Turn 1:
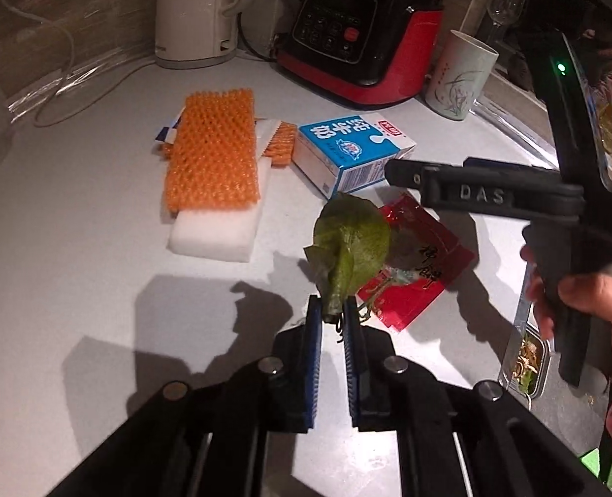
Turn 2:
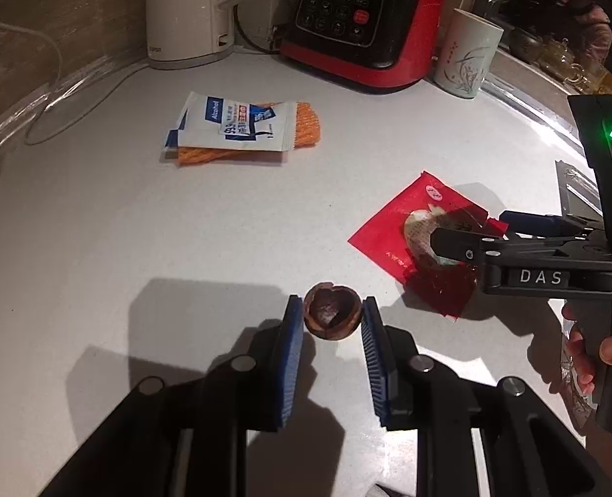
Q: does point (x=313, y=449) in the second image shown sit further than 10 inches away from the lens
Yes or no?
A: no
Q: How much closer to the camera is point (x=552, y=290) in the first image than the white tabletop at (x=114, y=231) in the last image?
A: 2.5 inches
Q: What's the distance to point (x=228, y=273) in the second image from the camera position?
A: approximately 7.4 inches
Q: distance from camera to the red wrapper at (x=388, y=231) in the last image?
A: approximately 8.6 inches
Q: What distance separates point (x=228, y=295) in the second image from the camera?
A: approximately 7.0 inches
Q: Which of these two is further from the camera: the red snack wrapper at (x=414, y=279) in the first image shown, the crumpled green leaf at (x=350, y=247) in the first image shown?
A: the red snack wrapper
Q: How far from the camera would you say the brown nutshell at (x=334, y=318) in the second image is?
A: approximately 4.8 inches
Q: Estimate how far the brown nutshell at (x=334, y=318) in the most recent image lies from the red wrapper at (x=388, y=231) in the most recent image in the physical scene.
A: approximately 4.5 inches
